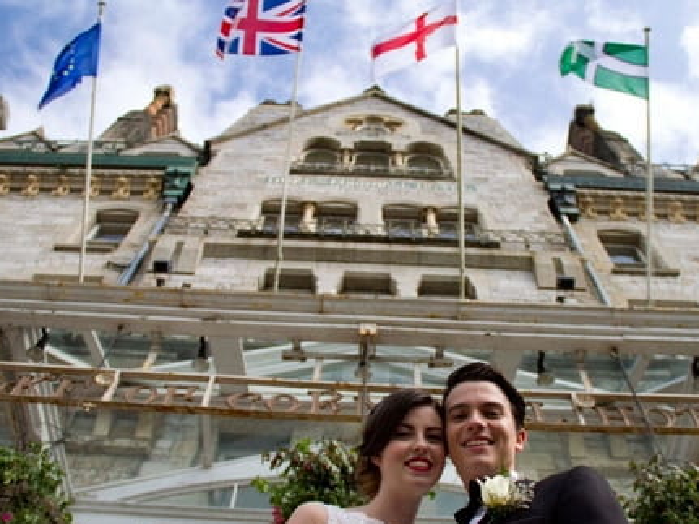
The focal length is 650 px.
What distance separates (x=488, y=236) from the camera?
54.7ft

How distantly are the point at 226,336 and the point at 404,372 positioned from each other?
3434mm

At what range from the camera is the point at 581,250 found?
15848 millimetres

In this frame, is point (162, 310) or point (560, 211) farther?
point (560, 211)

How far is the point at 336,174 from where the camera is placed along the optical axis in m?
20.4

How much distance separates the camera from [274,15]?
16600 mm

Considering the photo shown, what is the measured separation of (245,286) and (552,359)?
6.81 meters

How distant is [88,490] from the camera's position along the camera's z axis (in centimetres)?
834

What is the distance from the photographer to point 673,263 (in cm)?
1603

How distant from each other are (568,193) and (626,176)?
494 centimetres

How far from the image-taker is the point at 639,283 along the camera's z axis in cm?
1528

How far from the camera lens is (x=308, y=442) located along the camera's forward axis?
609 centimetres

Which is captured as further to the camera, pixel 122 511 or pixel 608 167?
pixel 608 167

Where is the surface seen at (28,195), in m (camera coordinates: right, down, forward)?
(-9.07, -1.87, 18.75)

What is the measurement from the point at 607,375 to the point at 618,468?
181 centimetres

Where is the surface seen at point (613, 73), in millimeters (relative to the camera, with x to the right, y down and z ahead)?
(6345, -4507, 15560)

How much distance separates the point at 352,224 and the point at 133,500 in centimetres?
1031

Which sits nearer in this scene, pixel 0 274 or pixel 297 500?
pixel 297 500

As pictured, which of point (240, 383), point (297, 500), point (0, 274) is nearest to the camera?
point (297, 500)

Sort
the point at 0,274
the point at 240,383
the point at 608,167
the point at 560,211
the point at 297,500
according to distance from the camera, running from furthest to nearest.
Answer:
the point at 608,167, the point at 560,211, the point at 0,274, the point at 240,383, the point at 297,500

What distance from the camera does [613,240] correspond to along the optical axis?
705 inches

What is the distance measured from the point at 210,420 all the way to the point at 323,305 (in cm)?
227

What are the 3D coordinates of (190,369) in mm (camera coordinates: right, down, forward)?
(-2463, 1665, 10115)
